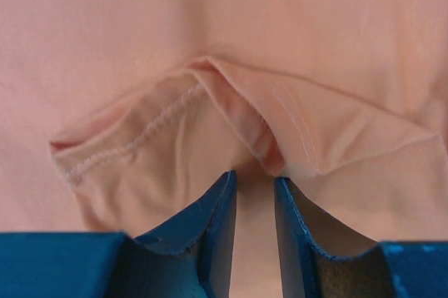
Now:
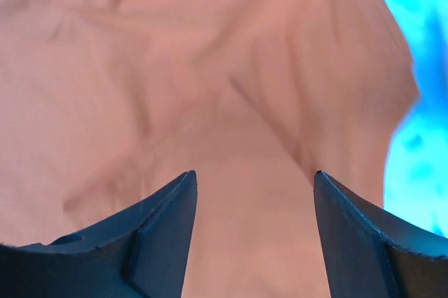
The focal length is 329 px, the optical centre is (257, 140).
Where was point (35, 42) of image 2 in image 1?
out of view
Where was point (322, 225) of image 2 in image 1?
on the gripper
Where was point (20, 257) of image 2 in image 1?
on the gripper
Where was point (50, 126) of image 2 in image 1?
[28, 15]
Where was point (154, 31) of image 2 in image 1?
out of view
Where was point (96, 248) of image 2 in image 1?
on the gripper
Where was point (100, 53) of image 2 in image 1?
out of view
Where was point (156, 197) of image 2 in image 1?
on the gripper
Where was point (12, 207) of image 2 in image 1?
out of view
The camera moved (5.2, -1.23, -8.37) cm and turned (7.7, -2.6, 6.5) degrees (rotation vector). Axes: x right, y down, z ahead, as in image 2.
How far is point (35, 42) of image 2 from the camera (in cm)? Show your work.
Match in image 1: out of view, so can't triangulate
Depth ≈ 20.9 cm
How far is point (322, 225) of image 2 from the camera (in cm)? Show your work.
Match in image 1: it moves with the camera, so can't triangulate
Depth ≈ 13.3 cm
